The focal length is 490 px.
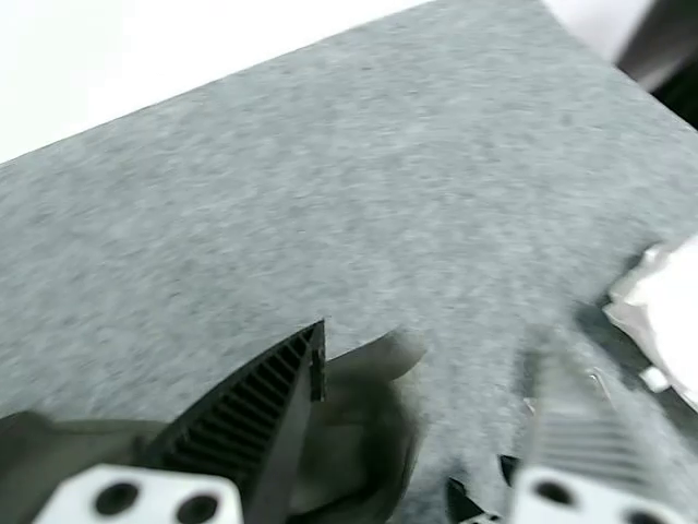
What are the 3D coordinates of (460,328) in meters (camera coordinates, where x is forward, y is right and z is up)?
(0.367, 0.090, -0.052)

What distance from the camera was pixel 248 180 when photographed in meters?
0.383

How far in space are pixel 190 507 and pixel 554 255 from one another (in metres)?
0.392

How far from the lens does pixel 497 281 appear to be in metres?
0.389

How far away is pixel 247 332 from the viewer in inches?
13.20

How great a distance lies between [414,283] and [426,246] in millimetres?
34

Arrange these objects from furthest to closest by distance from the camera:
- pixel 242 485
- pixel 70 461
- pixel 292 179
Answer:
pixel 292 179 > pixel 70 461 > pixel 242 485

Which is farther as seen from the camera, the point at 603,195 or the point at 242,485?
the point at 603,195

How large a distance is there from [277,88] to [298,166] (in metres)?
0.079

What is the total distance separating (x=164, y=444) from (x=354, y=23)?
1.526ft

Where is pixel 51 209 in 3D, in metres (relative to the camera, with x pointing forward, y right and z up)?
(0.346, -0.201, 0.034)

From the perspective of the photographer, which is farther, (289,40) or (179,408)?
(289,40)

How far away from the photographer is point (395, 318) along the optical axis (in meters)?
0.360

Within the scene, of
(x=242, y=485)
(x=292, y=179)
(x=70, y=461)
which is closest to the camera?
(x=242, y=485)

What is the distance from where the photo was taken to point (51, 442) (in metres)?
0.286

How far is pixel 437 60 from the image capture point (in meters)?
0.471

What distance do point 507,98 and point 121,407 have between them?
0.412 meters

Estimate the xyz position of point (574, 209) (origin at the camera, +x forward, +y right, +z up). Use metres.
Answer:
(0.429, 0.203, 0.043)

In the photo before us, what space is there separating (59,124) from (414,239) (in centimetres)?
29.0

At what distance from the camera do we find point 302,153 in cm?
40.3

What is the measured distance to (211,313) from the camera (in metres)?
0.336

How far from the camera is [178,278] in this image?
13.46 inches

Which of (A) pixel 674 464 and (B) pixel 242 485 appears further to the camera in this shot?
(A) pixel 674 464
